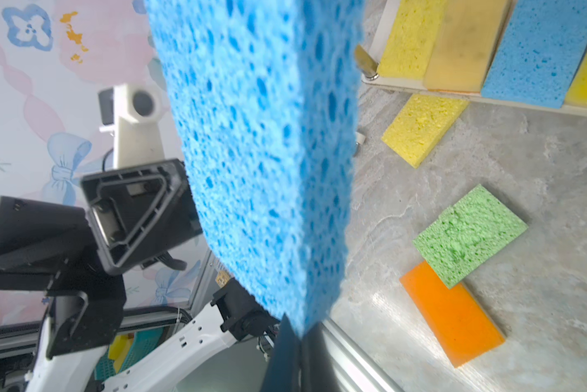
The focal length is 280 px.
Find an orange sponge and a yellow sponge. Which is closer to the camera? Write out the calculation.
Orange sponge: pixel (465, 330), depth ≈ 35.1 cm
Yellow sponge: pixel (426, 116), depth ≈ 43.3 cm
Depths: 35.1 < 43.3
Closer: orange sponge
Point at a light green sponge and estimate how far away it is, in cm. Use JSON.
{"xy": [476, 227], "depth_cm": 35.7}
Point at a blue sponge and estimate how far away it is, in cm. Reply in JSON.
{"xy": [553, 21], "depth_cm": 29.6}
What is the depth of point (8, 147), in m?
0.455
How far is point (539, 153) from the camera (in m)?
0.347
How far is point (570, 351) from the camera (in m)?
0.300
